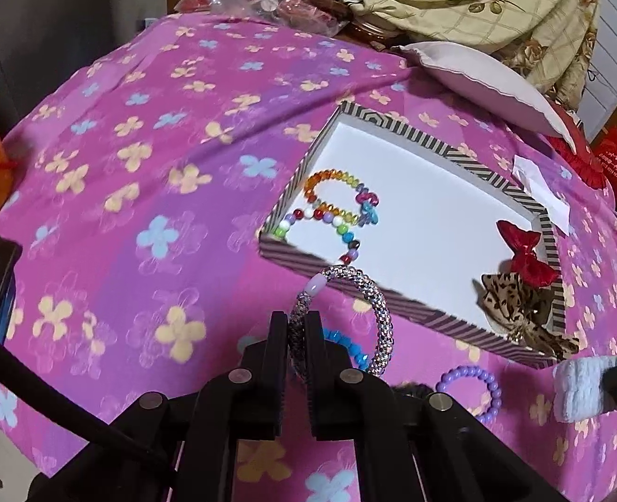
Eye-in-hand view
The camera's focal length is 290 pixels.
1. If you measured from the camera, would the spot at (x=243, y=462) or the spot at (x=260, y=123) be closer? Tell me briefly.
Should be the spot at (x=243, y=462).
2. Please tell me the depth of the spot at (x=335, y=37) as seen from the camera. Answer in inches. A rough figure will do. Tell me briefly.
I'd estimate 26 inches.
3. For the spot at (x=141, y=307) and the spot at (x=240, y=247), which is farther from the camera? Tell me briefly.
The spot at (x=240, y=247) is deeper.
